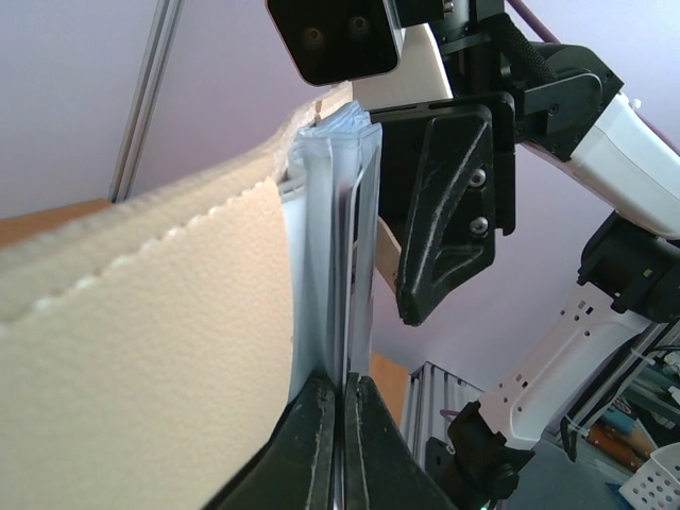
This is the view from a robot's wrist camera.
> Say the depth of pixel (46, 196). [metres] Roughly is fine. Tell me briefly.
It's about 0.71m away.
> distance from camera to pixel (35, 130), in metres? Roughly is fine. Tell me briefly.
I'd estimate 0.63m.
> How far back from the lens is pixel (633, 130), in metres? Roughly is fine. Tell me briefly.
0.29m, roughly.
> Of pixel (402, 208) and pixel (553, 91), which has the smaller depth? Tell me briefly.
That's pixel (402, 208).
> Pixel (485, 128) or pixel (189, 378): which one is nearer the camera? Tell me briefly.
Pixel (189, 378) is nearer the lens.
